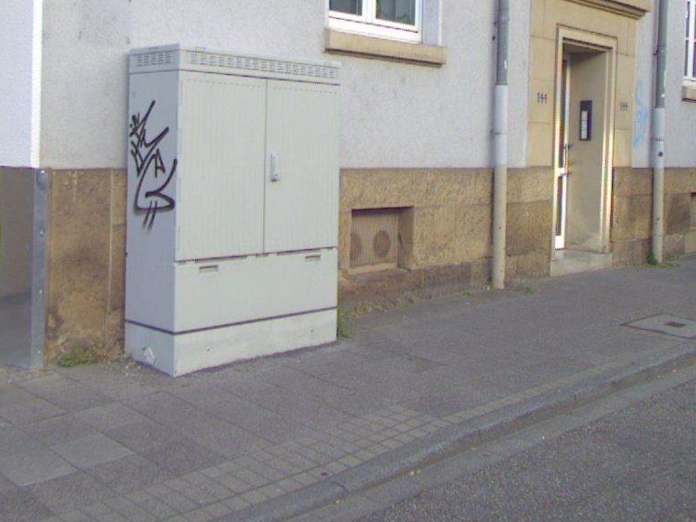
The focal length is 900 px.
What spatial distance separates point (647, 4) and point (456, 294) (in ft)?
15.6

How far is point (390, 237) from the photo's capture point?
25.1 feet

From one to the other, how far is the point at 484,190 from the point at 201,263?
12.6 ft

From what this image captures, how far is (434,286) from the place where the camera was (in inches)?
312

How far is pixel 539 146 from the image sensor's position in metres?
9.08

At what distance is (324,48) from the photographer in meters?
6.62

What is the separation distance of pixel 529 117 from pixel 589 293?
1.72m

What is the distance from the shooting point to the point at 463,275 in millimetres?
8245

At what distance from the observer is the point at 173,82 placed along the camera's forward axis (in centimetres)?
502

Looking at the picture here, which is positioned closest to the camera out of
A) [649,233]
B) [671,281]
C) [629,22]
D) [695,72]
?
[671,281]

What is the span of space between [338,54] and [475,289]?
2.53 m

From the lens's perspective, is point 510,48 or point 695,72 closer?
point 510,48

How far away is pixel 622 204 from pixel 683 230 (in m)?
1.77

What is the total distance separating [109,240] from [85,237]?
180 millimetres

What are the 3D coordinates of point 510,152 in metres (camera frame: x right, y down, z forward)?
(1.50, -0.98, 8.49)

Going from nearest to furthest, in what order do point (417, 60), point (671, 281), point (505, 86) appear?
point (417, 60) → point (505, 86) → point (671, 281)

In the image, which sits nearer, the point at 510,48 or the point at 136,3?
the point at 136,3

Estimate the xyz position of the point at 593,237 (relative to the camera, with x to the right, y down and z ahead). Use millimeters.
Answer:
(2745, -280, 10516)

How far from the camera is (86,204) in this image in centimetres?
515

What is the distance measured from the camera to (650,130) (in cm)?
1105

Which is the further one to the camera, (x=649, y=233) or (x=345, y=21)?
(x=649, y=233)

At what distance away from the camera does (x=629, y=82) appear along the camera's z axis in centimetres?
1045

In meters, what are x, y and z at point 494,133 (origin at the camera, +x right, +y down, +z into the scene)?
(1.35, -1.15, 8.43)
